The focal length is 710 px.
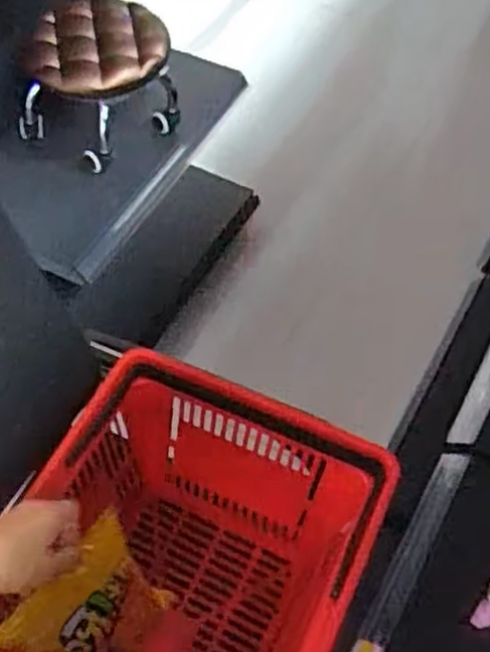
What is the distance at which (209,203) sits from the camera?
1.65 m

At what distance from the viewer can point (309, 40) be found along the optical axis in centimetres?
265.9

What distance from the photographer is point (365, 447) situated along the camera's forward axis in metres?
0.75

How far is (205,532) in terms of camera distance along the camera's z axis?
90.7cm

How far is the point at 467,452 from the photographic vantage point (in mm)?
1087

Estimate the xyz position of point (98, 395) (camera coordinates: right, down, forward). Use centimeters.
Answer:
(-16.7, 7.9, 76.4)

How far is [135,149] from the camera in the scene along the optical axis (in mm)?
1361

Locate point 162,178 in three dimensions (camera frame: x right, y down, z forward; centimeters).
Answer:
(-17.8, -28.8, 144.1)

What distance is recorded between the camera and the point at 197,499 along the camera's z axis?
2.999ft

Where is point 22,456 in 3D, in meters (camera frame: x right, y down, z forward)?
(-0.277, 0.162, 0.829)

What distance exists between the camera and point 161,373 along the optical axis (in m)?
0.79

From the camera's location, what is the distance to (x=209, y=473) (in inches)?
35.43
